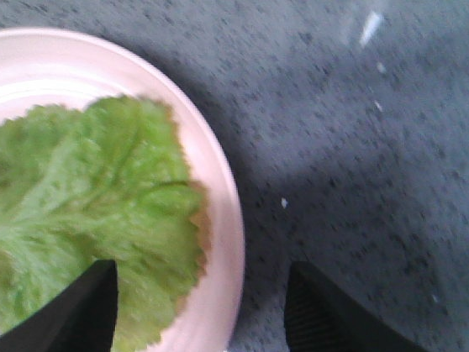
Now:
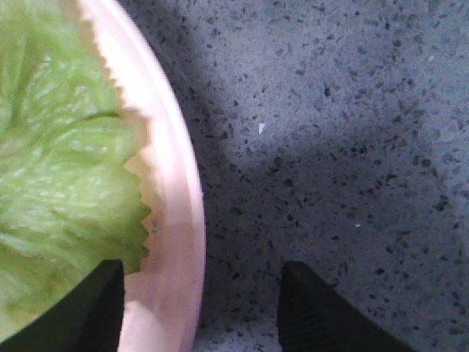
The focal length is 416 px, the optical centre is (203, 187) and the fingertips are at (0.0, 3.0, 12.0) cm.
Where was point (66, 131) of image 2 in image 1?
[150, 191]
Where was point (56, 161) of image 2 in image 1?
[143, 211]
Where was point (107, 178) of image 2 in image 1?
[175, 226]
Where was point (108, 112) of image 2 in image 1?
[179, 181]
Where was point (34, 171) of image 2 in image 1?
[127, 216]
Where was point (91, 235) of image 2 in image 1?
[157, 265]
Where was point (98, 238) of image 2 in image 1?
[162, 268]
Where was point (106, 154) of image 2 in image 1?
[177, 209]
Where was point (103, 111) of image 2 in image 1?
[176, 180]
